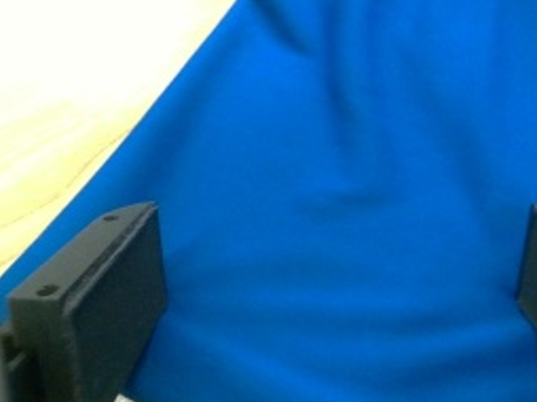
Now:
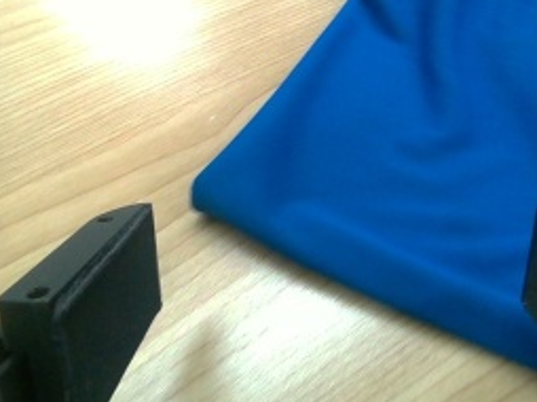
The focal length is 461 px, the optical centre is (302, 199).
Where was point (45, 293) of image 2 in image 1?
on the gripper
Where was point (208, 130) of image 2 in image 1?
[42, 193]
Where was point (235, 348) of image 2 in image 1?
out of view
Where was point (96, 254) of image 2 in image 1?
on the gripper
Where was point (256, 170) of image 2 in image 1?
hidden
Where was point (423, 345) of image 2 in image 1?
out of view
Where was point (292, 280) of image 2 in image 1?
out of view
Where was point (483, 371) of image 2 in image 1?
out of view
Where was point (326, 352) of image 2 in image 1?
out of view
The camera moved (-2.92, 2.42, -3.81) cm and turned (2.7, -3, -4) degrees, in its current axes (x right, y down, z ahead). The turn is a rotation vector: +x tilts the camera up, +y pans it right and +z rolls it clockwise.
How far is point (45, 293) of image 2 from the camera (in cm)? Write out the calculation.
In image 1: it moves with the camera, so can't triangulate
Estimated depth ≈ 6.3 cm
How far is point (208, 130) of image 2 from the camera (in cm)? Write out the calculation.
In image 1: (42, 193)
Lens distortion: small
Without the rotation = (42, 193) rotated by (-2.7, 3, 4) degrees = (73, 198)
Disparity in x = 73 - 208 = -135 px
Pixels from centre = 73 - 302 = -229 px
Depth = (focal length · move right - pixels from centre · move ahead) / disparity = (461 · (-2.92) - (-229) · (-3.81)) / (-135) = (-1346.12 - 872.49) / (-135) = -2218.61 / (-135) = 16.4 cm
